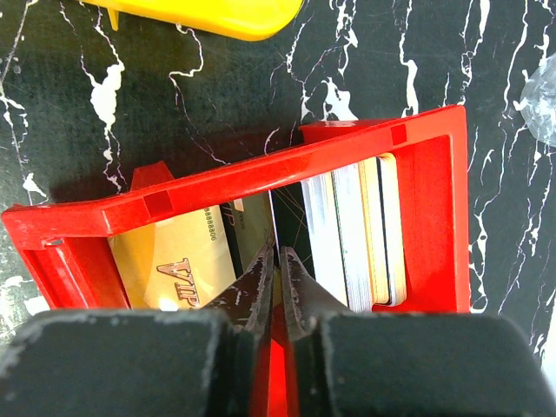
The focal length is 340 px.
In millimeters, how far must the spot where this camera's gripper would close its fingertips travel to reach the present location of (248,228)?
20

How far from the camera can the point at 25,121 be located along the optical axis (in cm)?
14.7

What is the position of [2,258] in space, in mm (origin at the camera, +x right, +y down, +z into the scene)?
(-129, 21, 155)

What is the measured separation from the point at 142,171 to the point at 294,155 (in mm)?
87

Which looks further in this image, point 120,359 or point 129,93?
point 129,93

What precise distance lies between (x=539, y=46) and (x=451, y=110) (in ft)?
0.644

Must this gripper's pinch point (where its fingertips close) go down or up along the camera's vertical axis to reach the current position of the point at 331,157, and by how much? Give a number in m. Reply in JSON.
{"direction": "up", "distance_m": 0.038}

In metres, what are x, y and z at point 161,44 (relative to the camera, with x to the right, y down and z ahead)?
(-0.057, -0.080, 0.160)

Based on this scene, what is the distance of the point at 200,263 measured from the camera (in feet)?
0.517

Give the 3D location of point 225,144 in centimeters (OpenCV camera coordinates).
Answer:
(-3.0, -3.6, 18.2)

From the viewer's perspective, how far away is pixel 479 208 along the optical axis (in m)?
0.268

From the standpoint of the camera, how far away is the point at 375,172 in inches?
6.02

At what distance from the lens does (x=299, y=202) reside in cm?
14.0

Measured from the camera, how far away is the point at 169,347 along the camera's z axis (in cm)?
3.7

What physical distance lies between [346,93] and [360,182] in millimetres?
77

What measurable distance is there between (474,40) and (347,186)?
0.557 ft

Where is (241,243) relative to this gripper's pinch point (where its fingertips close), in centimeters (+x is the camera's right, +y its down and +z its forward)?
(-1.8, -0.4, 1.7)

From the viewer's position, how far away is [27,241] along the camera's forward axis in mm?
109

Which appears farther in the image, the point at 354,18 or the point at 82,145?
the point at 354,18

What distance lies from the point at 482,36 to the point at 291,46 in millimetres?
145

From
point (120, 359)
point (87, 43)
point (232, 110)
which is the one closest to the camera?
point (120, 359)

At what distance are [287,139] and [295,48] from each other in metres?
0.049

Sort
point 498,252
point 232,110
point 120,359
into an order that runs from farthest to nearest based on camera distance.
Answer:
point 498,252 > point 232,110 > point 120,359

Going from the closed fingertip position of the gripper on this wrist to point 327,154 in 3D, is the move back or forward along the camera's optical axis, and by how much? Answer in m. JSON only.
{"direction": "back", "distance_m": 0.034}

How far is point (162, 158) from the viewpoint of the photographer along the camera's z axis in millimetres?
172

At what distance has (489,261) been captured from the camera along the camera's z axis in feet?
0.942

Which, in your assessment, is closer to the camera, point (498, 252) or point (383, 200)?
point (383, 200)
